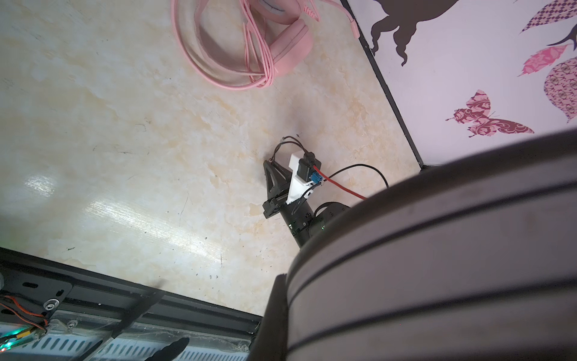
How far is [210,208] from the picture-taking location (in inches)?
16.32

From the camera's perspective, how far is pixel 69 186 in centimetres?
29.8

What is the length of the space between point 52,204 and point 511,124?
3.208 feet

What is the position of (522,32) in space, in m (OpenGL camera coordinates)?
(0.434, 0.244, -0.378)

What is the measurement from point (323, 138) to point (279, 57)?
0.239m

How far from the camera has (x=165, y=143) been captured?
1.146 ft

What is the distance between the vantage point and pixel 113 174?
1.055 feet

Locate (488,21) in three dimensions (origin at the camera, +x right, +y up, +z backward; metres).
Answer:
(0.384, 0.275, -0.393)

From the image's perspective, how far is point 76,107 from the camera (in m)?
0.285

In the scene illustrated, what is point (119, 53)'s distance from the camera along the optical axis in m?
0.296

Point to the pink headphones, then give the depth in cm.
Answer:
(250,41), 38.4 cm

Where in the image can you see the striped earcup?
(438,265)

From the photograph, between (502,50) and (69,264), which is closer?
(69,264)

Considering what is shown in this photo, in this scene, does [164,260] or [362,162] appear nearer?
[164,260]

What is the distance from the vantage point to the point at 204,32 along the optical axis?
13.57 inches

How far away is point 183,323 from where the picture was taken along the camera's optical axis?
434 mm

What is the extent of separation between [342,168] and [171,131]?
1.424ft

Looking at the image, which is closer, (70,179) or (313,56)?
(70,179)

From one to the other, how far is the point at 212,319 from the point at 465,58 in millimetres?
820
